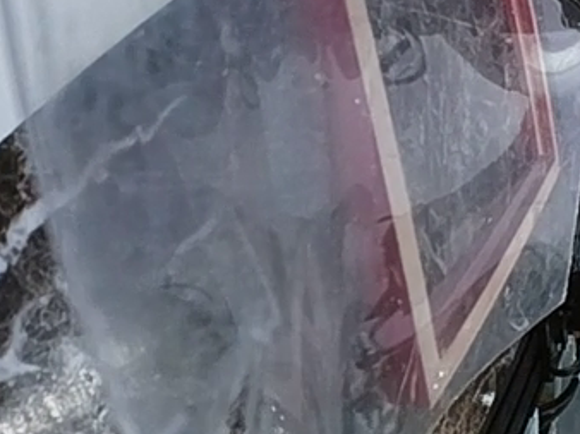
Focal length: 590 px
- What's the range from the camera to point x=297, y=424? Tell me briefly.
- 194 mm or so.
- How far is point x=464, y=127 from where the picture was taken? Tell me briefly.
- Estimated at 326 mm.
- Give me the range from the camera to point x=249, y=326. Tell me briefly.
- About 176 mm from the camera.
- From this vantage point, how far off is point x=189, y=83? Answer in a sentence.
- It's roughly 157 mm from the lens.
